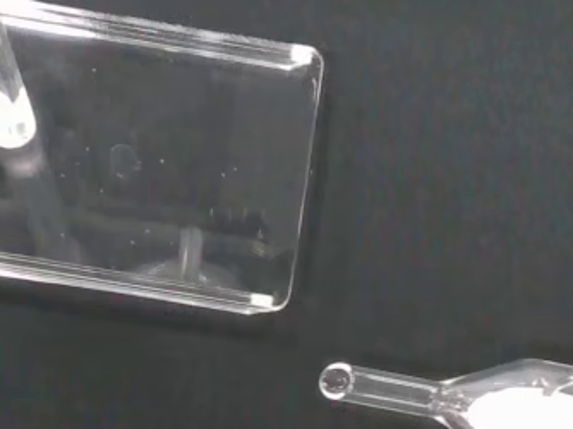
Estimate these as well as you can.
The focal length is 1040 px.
What is the depth value of the point at (508, 409)?
1: 32.3cm
2: 21.0cm
3: 13.7cm
1
Camera distance of the point at (26, 52)?
1: 36.1cm
2: 22.0cm
3: 13.4cm
1
Report the depth value at the point at (352, 275).
1: 34.4cm
2: 57.0cm
1
Any idea how far the point at (458, 105) is from the point at (352, 275)?
1: 4.3cm
2: 7.4cm
2
From the point at (222, 203), how far is the point at (498, 241)?
1: 9.3cm
2: 18.9cm
3: 77.0cm
4: 38.1cm
1
Estimate the distance between the camera and the point at (498, 241).
1: 35.3cm
2: 17.3cm
3: 72.2cm
4: 8.5cm
1
